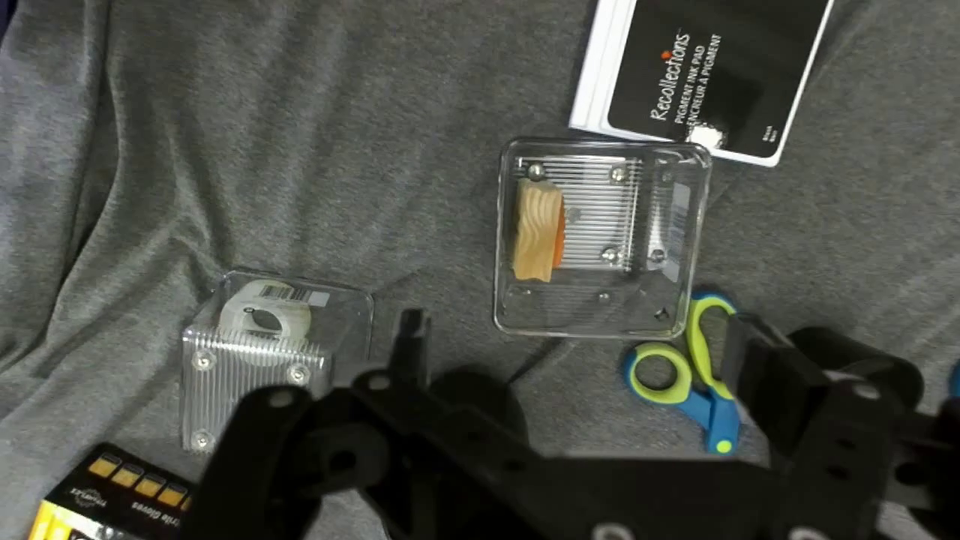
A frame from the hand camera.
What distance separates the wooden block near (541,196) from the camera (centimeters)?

The wooden block near (541,196) sits about 29.4 cm away.

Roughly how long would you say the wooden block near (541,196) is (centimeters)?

That's around 5.3 cm.

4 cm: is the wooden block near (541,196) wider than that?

No.

